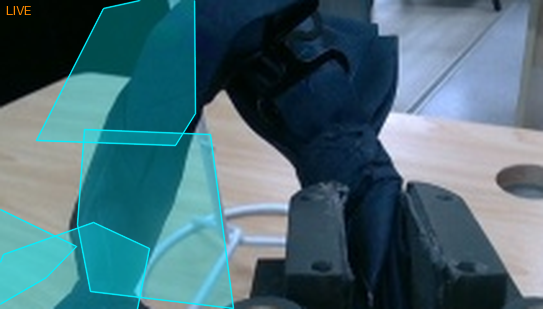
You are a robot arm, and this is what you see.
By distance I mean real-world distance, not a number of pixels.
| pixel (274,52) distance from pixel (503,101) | 2.03 m. |
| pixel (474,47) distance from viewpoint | 2.51 m. |
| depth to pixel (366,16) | 2.01 m. |
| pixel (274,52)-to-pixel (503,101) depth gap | 1.84 m. |
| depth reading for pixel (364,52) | 0.13 m. |
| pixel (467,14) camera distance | 2.97 m. |
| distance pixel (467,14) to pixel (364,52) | 3.11 m. |
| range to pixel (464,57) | 2.42 m. |
